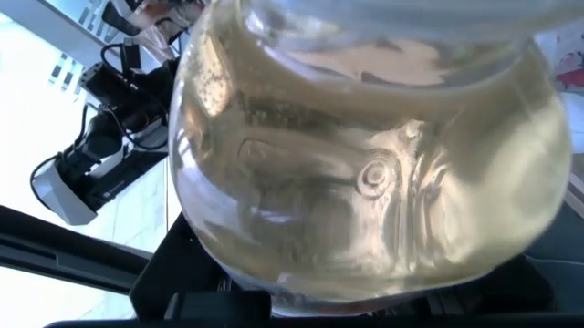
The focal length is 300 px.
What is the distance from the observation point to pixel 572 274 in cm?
82.0

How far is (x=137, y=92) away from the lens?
22.35 inches

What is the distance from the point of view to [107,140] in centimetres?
60.0

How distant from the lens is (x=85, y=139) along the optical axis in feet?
1.951

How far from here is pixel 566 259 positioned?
844 millimetres

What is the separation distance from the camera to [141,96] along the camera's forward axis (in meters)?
0.571

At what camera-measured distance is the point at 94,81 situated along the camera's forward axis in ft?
1.754

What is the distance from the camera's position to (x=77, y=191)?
67.5 cm

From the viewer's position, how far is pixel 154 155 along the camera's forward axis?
625mm
